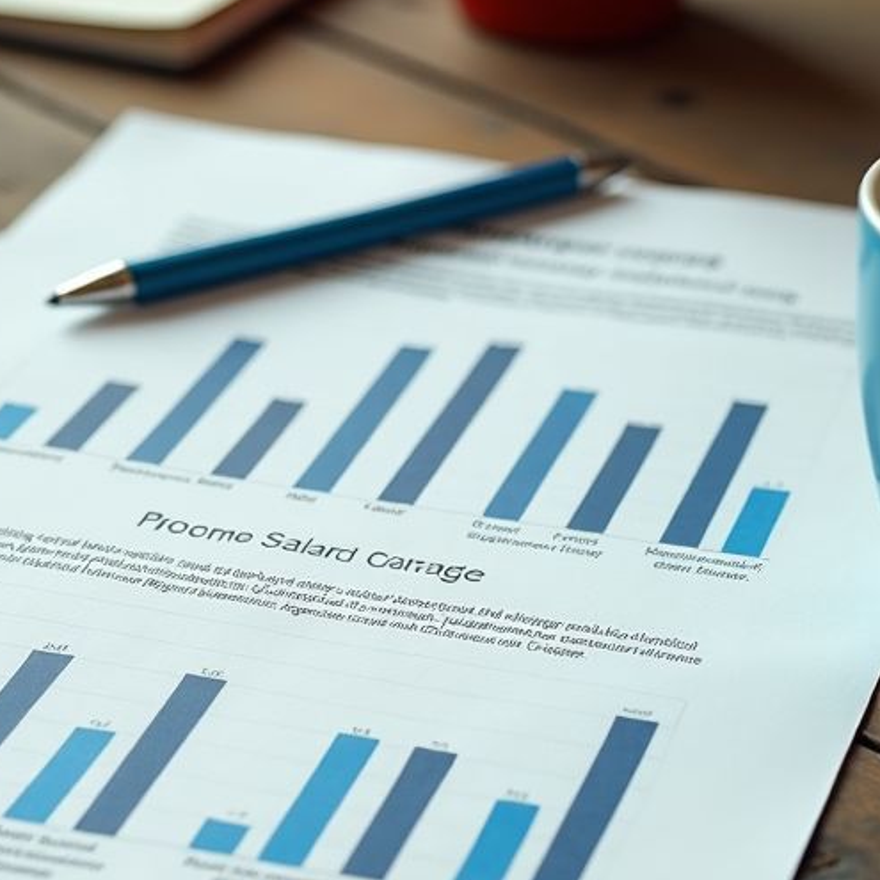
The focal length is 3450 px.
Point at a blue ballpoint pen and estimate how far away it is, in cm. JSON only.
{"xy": [336, 235], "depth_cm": 75.9}
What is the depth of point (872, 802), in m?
0.581
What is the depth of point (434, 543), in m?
0.646
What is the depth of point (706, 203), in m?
0.781
